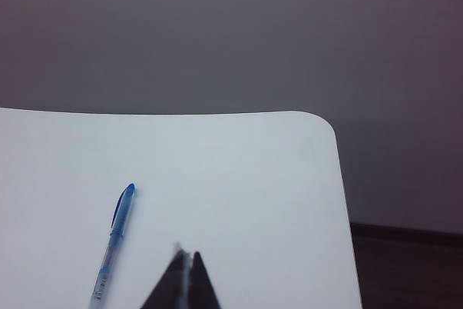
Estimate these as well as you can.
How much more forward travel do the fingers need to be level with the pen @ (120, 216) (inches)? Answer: 7.5 in
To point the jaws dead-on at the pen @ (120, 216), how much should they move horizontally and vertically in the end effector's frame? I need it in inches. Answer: left by 3.8 in, then down by 7.3 in
